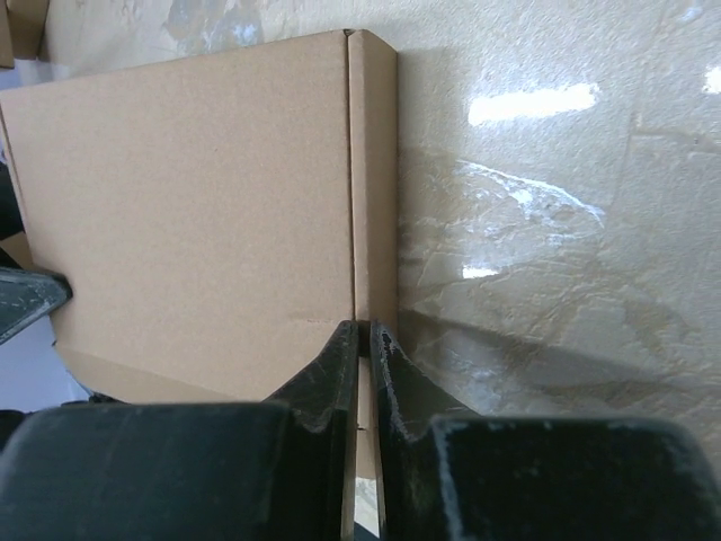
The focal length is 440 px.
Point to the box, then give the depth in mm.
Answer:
(203,203), 166 mm

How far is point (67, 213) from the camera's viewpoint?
0.209m

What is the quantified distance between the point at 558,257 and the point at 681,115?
0.146 feet

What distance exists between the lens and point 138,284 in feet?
0.644

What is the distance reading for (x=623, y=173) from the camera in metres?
0.111

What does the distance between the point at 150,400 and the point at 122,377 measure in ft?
0.068

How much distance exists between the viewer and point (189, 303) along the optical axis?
183mm

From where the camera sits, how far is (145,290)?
19.5 cm

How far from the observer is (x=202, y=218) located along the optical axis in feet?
0.551

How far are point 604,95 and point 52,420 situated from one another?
0.418ft

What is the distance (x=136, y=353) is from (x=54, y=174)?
0.303 feet

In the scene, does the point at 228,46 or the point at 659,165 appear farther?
the point at 228,46

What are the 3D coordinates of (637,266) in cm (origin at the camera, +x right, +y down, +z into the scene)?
(6.9, -0.3, 11.3)

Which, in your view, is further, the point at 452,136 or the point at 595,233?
the point at 452,136

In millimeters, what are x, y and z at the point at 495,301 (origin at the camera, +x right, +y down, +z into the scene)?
(41, 8, 144)

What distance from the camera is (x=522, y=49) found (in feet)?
0.403

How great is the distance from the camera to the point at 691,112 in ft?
0.325
